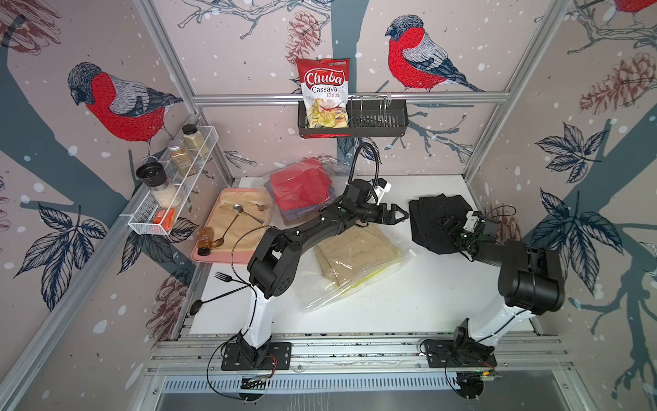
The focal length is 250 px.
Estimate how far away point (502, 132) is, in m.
1.03
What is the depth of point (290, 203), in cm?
101.1
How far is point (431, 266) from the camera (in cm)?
94.1
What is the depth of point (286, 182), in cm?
107.2
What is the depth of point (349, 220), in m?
0.69
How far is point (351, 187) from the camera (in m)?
0.72
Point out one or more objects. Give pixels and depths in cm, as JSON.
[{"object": "yellow green garment", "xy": [376, 271], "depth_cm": 87.5}, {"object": "red folded garment", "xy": [306, 184], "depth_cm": 106.6}]
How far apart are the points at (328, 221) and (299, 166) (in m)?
0.56
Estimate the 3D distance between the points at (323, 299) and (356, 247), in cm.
20.4
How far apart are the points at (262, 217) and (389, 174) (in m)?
0.65
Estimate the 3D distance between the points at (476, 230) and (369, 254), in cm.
36.1
